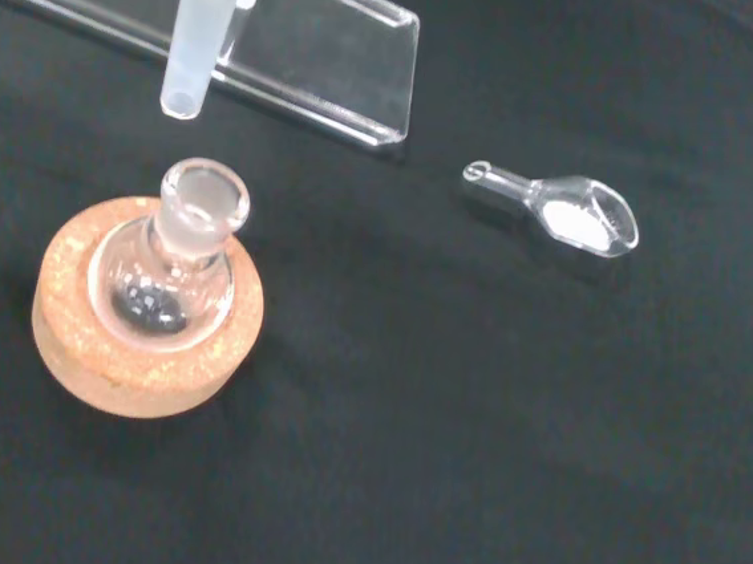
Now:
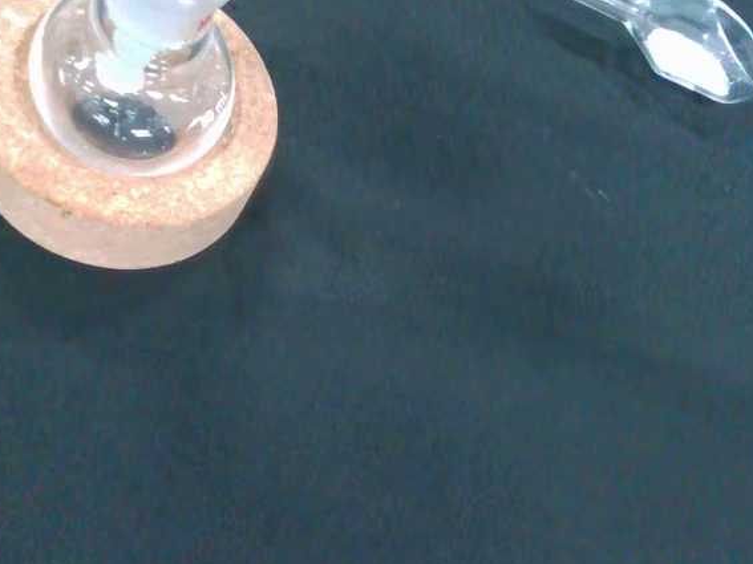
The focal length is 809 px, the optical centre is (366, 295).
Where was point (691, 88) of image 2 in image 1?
[579, 247]
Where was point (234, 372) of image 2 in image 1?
[233, 493]
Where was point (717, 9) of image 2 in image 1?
[594, 189]
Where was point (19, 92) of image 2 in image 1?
[80, 298]
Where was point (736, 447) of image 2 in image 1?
[625, 535]
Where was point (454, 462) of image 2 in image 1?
[402, 556]
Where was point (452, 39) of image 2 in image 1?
[391, 220]
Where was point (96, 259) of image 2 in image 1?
[130, 412]
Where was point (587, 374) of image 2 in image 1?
[504, 481]
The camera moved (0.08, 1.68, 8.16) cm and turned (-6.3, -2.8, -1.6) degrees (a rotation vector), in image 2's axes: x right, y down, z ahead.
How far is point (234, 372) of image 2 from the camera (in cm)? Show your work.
Match in image 1: (233, 493)
Lens distortion: small
Without the rotation = (233, 493) rotated by (6.3, 2.8, 1.6) degrees = (272, 397)
Shift in x = 272 - 234 = 38 px
Pixels from centre = 272 - 366 = -94 px
Depth = (focal length * move right - pixels from centre * move ahead) / shift = (809 * 0.08 - (-94) * 8.16) / 38 = (64.72 - (-767.04)) / 38 = 831.76 / 38 = 21.9 cm
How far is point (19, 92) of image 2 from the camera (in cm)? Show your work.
Match in image 1: (80, 298)
Lens distortion: small
Without the rotation = (80, 298) rotated by (6.3, 2.8, 1.6) degrees = (123, 202)
Shift in y = 202 - 92 = 110 px
Pixels from centre = 202 - 295 = -93 px
Depth = (focal length * move down - pixels from centre * move ahead) / shift = (809 * 1.68 - (-93) * 8.16) / 110 = (1359.12 - (-758.88)) / 110 = 2118 / 110 = 19.3 cm
